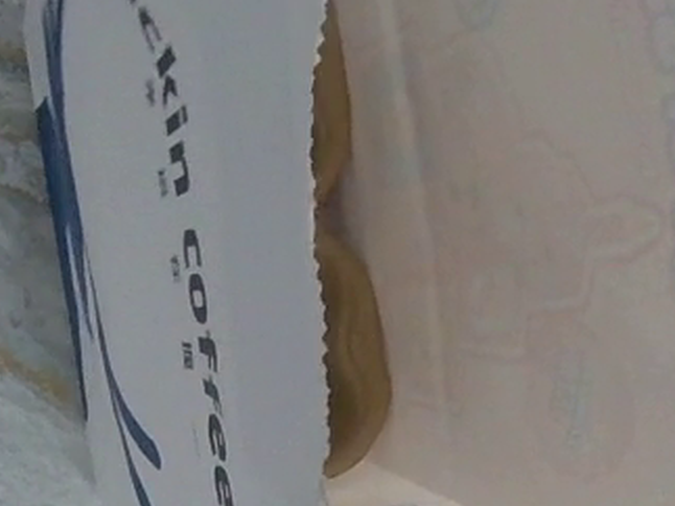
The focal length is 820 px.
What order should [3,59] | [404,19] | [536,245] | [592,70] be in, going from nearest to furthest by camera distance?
[592,70] < [536,245] < [404,19] < [3,59]

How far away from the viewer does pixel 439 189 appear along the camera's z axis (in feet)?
0.965

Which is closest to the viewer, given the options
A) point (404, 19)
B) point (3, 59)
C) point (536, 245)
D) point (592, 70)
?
point (592, 70)

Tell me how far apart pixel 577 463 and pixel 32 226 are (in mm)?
244

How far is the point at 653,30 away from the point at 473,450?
6.00 inches

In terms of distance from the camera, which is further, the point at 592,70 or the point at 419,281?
the point at 419,281

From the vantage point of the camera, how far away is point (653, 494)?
20.6 cm

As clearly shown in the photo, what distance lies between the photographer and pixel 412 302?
31.8cm

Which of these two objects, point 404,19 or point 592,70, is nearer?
point 592,70

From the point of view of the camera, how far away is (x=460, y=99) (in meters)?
0.277

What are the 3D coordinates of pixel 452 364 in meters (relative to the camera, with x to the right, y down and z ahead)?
(0.041, 0.040, 0.295)

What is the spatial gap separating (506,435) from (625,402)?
0.060 m

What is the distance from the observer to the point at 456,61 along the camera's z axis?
0.277 m

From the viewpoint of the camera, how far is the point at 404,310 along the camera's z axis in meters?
0.324

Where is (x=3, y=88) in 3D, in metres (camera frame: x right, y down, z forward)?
(-0.143, -0.070, 0.350)

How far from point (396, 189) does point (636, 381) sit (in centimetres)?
13.7

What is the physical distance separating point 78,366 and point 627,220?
0.242 meters

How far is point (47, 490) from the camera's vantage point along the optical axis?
35.0 centimetres

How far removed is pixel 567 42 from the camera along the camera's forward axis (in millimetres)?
227

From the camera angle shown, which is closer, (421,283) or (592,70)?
(592,70)

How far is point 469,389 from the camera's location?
0.286m

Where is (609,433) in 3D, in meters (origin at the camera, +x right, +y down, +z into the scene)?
(0.073, 0.049, 0.220)

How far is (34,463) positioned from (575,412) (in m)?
0.236
